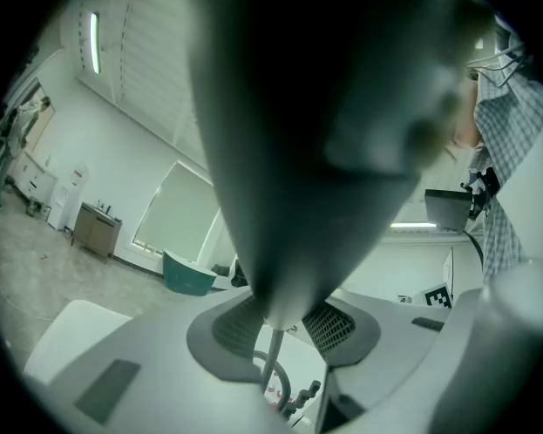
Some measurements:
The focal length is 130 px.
From the viewpoint, the spot at pixel <187, 213> is farther than the spot at pixel <200, 277> by approximately 0.6 m.
Of the spot at pixel <191, 128> and the spot at pixel <229, 263>, the one nearer the lens is the spot at pixel <191, 128>.
The scene depth at the spot at pixel <160, 170> is 2.4 m.
Between the spot at pixel <363, 264> and the spot at pixel <172, 148>, the one closer to the camera is the spot at pixel <172, 148>.
The 3D distance between the spot at pixel <172, 148> and the spot at pixel <191, 128> comes to 0.9 m.
